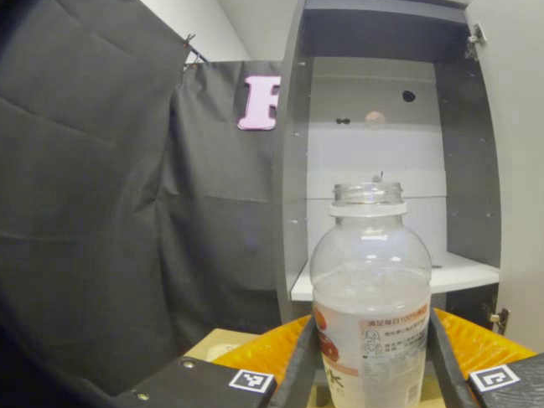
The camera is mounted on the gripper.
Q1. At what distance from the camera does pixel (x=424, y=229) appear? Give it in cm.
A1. It's 60.0 centimetres away.

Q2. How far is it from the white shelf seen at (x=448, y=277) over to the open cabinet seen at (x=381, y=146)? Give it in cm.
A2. I'd say 41.4 centimetres.

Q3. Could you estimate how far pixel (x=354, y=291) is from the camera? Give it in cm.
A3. Close to 10.6 centimetres.

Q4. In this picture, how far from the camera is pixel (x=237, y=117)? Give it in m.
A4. Depth: 1.227 metres.

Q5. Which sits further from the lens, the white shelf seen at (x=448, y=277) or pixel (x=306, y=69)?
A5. Pixel (x=306, y=69) is the farther one.

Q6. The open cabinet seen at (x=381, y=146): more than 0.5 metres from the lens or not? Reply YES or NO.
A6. YES

